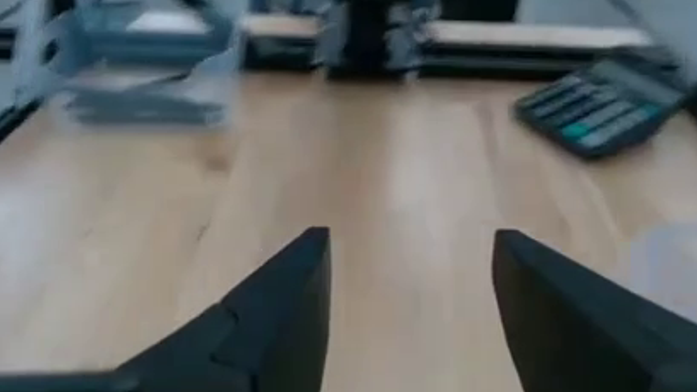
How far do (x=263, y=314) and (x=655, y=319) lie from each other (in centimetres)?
5.0

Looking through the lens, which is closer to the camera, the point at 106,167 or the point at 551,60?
the point at 106,167

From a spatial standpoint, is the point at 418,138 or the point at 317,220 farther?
the point at 418,138

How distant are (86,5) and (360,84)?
32.9cm

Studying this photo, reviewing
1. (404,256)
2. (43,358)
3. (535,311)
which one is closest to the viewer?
(535,311)

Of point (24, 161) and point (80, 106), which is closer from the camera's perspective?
point (24, 161)

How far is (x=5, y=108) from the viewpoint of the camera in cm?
57.8

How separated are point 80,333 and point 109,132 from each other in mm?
253

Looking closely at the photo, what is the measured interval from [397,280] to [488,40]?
43.9 centimetres

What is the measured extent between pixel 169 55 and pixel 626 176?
511mm

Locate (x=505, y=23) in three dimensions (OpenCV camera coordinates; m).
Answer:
(0.693, -0.763, 2.355)

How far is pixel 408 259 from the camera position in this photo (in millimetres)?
414

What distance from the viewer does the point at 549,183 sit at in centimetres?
48.9

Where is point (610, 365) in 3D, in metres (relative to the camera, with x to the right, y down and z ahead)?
(0.033, 0.021, 0.069)

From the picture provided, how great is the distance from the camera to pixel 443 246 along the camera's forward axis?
426mm

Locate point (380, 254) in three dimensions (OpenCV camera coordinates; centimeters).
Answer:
(2.5, 4.3, 41.7)

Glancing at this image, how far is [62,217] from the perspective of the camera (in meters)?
0.449

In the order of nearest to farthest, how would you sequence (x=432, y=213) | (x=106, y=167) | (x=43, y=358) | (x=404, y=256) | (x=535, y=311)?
(x=535, y=311) → (x=43, y=358) → (x=404, y=256) → (x=432, y=213) → (x=106, y=167)

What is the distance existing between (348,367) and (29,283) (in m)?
0.231

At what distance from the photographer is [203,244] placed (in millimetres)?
425

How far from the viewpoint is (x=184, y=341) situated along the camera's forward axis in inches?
2.51

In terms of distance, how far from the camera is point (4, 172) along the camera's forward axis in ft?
1.629

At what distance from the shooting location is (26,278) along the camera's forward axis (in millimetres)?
396
